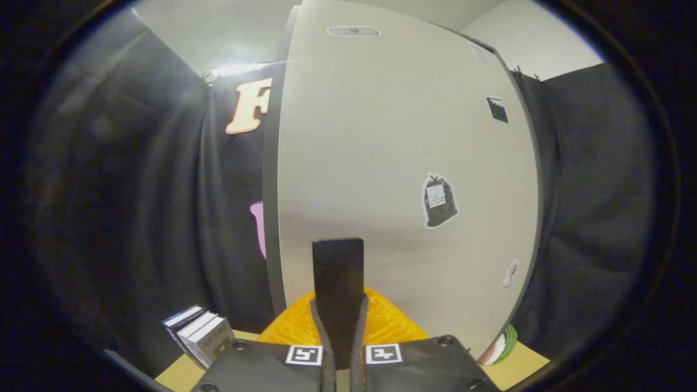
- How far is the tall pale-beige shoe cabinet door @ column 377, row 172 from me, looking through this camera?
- 170 millimeters
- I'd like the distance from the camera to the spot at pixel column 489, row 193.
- 190 millimeters
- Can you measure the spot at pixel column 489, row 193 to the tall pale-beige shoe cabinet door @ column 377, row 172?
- 127 millimeters
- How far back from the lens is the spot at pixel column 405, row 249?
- 175 millimeters
